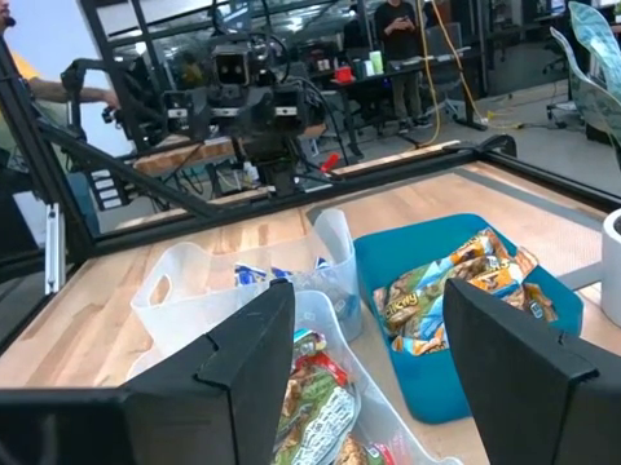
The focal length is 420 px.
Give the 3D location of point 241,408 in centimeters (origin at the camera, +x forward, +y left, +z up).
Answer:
(6.2, 1.0, -2.6)

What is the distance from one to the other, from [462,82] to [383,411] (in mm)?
4049

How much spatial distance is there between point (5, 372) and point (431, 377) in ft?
1.492

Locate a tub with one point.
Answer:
[251,291]

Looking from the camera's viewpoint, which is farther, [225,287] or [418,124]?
[418,124]

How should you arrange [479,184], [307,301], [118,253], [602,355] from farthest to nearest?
[118,253]
[479,184]
[307,301]
[602,355]

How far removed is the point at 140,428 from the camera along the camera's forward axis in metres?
0.035

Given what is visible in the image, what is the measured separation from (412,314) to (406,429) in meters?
0.086

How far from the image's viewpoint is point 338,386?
27.9 cm

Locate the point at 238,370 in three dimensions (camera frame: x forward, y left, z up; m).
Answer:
(0.062, 0.010, -0.020)

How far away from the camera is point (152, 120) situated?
1885 mm

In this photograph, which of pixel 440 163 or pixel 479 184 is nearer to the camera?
pixel 479 184

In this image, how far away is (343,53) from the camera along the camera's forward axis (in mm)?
3525

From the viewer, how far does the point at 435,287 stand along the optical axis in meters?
0.296

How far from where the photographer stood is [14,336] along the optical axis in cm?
54.4

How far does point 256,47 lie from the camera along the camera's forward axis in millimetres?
570

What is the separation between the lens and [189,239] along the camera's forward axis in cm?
73.4

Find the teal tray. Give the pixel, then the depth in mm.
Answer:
[427, 386], 258 mm

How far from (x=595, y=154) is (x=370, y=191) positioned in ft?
8.869
